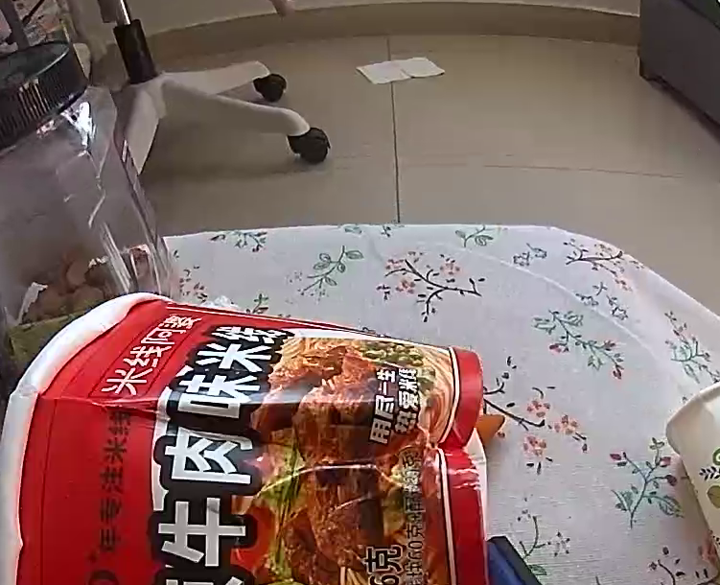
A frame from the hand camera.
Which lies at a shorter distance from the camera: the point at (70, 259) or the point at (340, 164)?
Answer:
the point at (70, 259)
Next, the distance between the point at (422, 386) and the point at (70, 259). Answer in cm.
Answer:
19.5 cm
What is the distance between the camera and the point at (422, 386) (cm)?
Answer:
10.6 cm
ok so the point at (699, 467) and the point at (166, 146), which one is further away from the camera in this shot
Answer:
the point at (166, 146)
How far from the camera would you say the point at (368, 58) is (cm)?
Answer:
134.6 cm
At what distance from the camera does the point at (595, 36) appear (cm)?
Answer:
143.6 cm
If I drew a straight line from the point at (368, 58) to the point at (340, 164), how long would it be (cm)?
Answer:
52.2 cm
